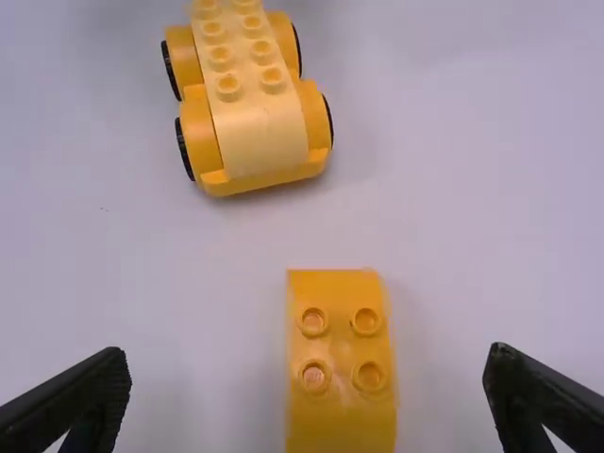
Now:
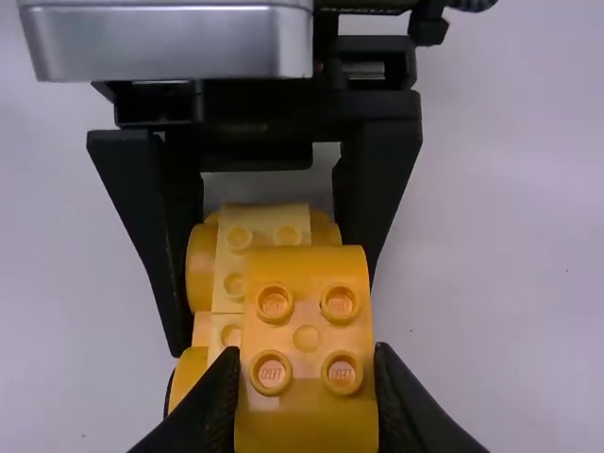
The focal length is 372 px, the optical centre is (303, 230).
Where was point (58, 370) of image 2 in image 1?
[67, 177]
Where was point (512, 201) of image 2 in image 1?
[419, 17]
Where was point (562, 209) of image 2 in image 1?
[457, 18]
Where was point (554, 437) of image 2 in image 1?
[472, 150]
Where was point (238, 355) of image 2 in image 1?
on the gripper
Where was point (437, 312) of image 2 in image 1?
[375, 92]
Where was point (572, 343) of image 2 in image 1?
[476, 96]
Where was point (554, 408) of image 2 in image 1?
[469, 134]
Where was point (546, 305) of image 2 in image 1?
[454, 77]
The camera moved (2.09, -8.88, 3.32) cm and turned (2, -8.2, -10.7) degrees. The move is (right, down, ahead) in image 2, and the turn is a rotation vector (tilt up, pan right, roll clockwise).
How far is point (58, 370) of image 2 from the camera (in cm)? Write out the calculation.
Same point in image 1: (67, 177)
Lens distortion: small
Corrected for the turn = (67, 177) rotated by (-2, 8.2, 10.7) degrees = (148, 159)
Shift in y = 159 - 370 = -211 px
Pixels from centre = 159 - 230 = -71 px
Depth = (focal length * move down - pixels from centre * move ahead) / shift = (372 * (-8.88) - (-71) * 3.32) / (-211) = (-3303.36 - (-235.72)) / (-211) = -3067.64 / (-211) = 14.5 cm
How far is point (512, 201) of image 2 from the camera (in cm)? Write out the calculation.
Same point in image 1: (419, 17)
Lens distortion: small
Corrected for the turn = (419, 17) rotated by (-2, 8.2, 10.7) degrees = (517, 52)
Shift in y = 52 - 201 = -149 px
Pixels from centre = 52 - 230 = -178 px
Depth = (focal length * move down - pixels from centre * move ahead) / shift = (372 * (-8.88) - (-178) * 3.32) / (-149) = (-3303.36 - (-590.96)) / (-149) = -2712.4 / (-149) = 18.2 cm
